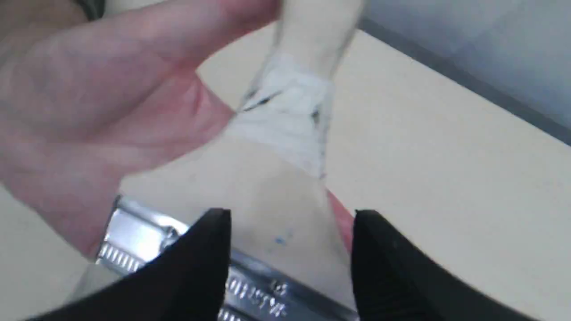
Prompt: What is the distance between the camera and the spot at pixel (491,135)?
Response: Looking through the camera, the spot at pixel (491,135) is about 39.0 centimeters away.

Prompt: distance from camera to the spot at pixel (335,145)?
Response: The depth of the spot at pixel (335,145) is 36.5 centimeters.

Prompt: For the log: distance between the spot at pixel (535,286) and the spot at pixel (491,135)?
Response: The distance separating the spot at pixel (535,286) and the spot at pixel (491,135) is roughly 14.1 centimeters.

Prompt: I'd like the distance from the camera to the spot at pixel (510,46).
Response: Along the camera's viewing axis, the spot at pixel (510,46) is 37.6 centimeters out.

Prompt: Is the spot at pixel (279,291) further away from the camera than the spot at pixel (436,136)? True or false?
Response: false

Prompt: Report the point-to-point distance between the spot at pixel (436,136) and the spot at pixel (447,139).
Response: The actual distance between the spot at pixel (436,136) and the spot at pixel (447,139) is close to 1.1 centimeters.

